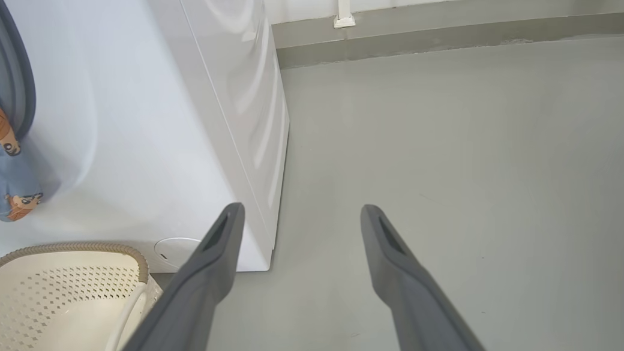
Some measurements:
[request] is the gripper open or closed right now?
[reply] the gripper is open, with a clear gap between its two fingers.
[request] Measure how far the surface at x=35, y=282 and the basket at x=65, y=247 are from each other. (Unit: meters)
[reply] About 0.113 metres.
[request] please estimate depth for the basket at x=65, y=247
(Unit: meters)
[reply] 0.374 metres.
[request] What depth would a depth sensor at the camera report for the white washing machine at x=149, y=98? (Unit: meters)
[reply] Close to 0.228 metres.
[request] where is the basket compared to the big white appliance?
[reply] the basket is on the floor next to the front of the white appliance.
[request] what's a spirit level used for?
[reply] a spirit level is used to check whether a surface is perfectly horizontal or vertical.
[request] Which object lies further away from the lens, the surface at x=280, y=14 or the surface at x=182, y=38?
[reply] The farther one is the surface at x=280, y=14.
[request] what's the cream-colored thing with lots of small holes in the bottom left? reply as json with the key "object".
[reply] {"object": "basket"}
